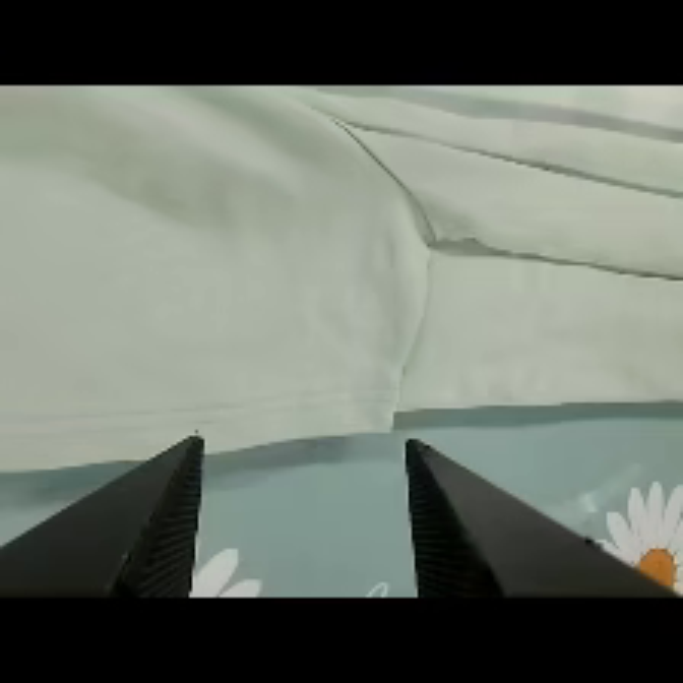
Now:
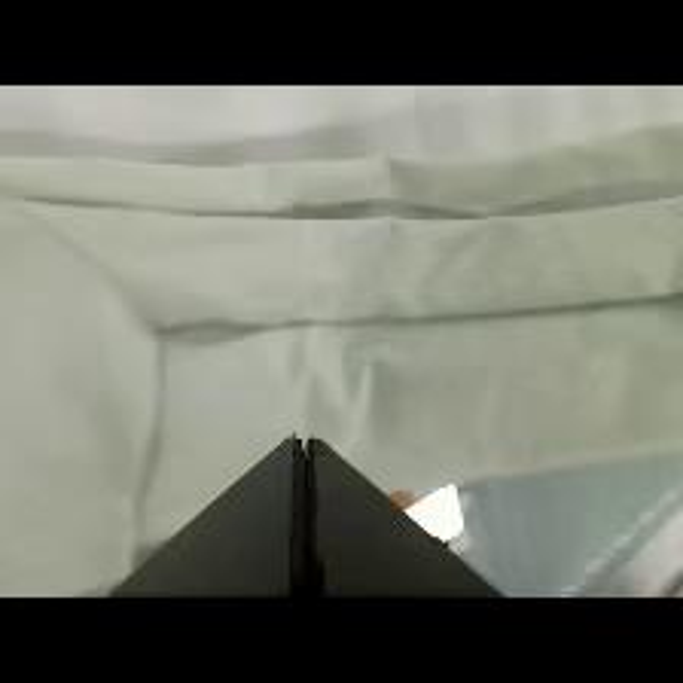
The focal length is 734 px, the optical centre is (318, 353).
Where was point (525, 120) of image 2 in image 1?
out of view
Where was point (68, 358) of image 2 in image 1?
[484, 344]
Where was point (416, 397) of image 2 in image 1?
out of view
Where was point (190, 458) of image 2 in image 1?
[532, 449]
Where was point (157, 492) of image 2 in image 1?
[506, 463]
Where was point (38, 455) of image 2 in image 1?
[448, 402]
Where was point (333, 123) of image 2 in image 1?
out of view
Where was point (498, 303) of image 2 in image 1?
out of view
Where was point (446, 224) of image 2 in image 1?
out of view
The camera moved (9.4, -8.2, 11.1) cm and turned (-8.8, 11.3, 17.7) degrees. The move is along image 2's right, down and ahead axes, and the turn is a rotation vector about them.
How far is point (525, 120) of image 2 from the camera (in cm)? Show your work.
In image 1: out of view, so can't triangulate
Depth by eye: about 46.0 cm
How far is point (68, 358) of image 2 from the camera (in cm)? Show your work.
In image 1: (484, 344)
Lens distortion: small
With the camera's turn undone = (484, 344) rotated by (8.8, -11.3, -17.7) degrees = (312, 205)
Parallax in x = 312 - 68 = 244 px
Pixels from centre = 312 - 318 = -6 px
Depth = (focal length * move right - pixels from centre * move ahead) / parallax = (734 * 9.4 - (-6) * 11.1) / 244 = (6899.6 - (-66.6)) / 244 = 6966.2 / 244 = 28.6 cm
